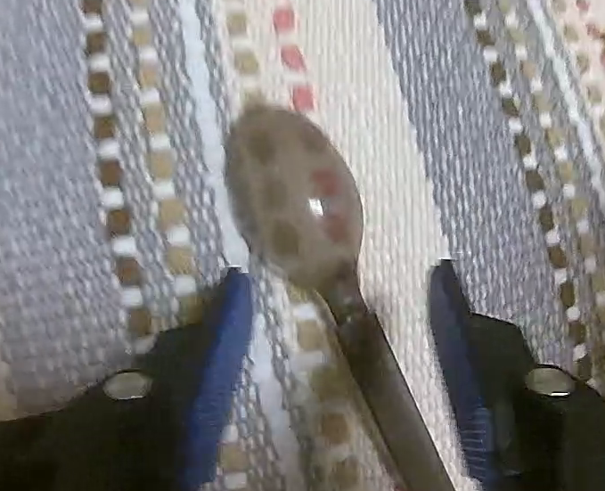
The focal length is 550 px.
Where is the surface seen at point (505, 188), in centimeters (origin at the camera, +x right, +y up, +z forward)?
(6.4, 1.7, 16.3)

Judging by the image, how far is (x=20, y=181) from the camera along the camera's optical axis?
0.13 metres

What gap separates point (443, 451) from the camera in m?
0.15

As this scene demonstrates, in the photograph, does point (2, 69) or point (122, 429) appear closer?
point (122, 429)

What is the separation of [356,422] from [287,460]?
21 mm

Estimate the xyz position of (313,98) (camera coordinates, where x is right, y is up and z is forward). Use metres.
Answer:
(0.003, 0.042, 0.153)

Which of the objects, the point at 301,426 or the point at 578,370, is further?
the point at 578,370

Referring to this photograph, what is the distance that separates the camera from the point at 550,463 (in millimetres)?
70

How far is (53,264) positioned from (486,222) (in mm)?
124

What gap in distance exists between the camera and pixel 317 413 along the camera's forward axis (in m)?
0.14

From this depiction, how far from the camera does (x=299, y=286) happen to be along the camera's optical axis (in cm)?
14.4

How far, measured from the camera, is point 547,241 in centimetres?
16.4

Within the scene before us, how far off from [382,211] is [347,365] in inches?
1.74

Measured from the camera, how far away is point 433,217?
156 millimetres

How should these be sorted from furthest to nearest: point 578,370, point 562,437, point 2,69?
point 578,370
point 2,69
point 562,437

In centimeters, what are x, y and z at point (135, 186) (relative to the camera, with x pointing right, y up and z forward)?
(-4.4, 1.4, 13.9)

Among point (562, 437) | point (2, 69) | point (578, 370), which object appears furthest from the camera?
point (578, 370)

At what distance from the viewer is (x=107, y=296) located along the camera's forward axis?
134 millimetres

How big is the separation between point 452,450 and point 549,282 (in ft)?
0.20

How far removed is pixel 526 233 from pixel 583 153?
0.133ft

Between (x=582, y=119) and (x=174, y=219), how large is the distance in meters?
0.14

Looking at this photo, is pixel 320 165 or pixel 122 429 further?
pixel 320 165

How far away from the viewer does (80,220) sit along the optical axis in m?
0.14
